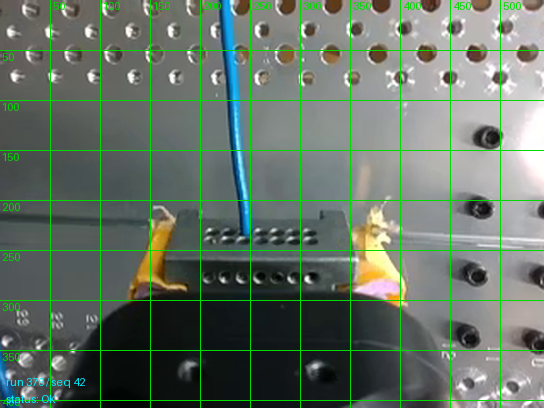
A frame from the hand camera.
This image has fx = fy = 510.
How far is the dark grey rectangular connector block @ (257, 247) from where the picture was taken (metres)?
0.112
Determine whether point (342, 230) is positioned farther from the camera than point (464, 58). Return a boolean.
False
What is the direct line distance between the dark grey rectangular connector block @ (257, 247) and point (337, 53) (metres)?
0.142
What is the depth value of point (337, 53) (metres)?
0.228
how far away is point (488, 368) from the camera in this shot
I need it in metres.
0.263
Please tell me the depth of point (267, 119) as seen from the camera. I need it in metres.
0.236
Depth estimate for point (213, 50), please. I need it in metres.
0.234
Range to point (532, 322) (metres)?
0.255
